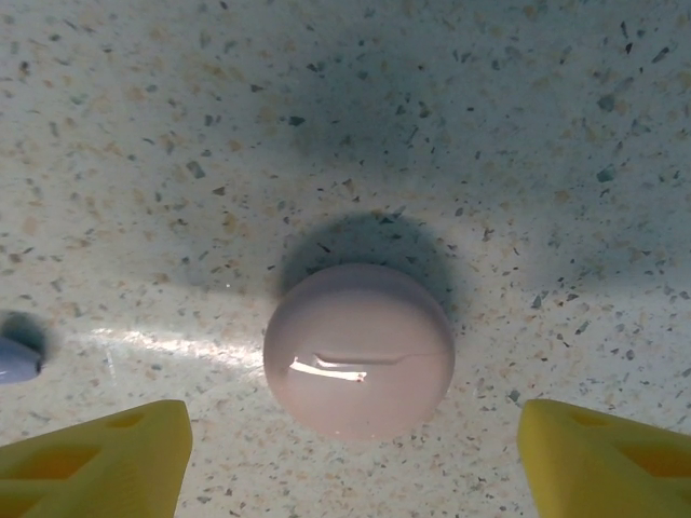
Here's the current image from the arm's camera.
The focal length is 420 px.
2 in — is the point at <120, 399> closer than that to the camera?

No.

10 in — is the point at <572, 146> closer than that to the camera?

Yes.

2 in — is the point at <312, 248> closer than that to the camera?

No.

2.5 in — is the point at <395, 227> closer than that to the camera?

No.

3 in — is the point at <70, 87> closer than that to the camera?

No.

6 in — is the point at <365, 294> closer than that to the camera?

Yes.

